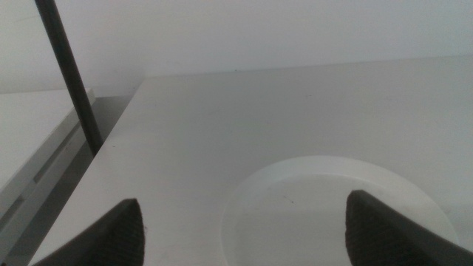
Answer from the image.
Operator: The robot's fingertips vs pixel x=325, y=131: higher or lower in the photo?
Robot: Lower
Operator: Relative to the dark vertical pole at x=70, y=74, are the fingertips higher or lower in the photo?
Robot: Lower
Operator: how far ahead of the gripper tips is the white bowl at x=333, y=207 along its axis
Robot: 6.6 inches
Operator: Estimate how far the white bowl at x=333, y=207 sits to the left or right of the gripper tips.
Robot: 3.4 inches right
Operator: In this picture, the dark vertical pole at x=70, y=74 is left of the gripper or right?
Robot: Left
